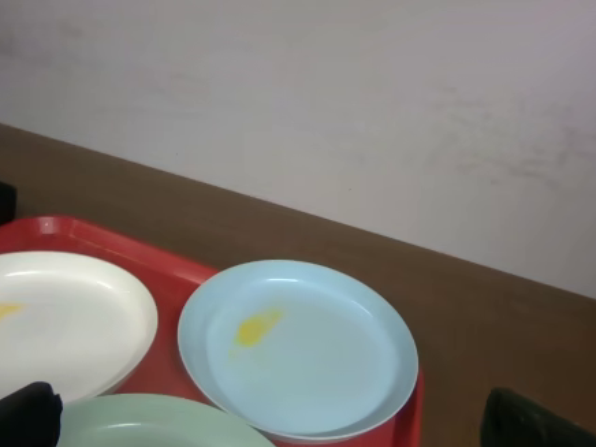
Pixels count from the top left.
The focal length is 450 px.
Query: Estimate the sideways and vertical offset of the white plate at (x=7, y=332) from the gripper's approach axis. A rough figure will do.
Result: left by 8 in and down by 5 in
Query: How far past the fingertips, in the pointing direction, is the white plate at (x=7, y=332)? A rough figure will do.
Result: 8 in
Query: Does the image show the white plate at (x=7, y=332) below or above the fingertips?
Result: above
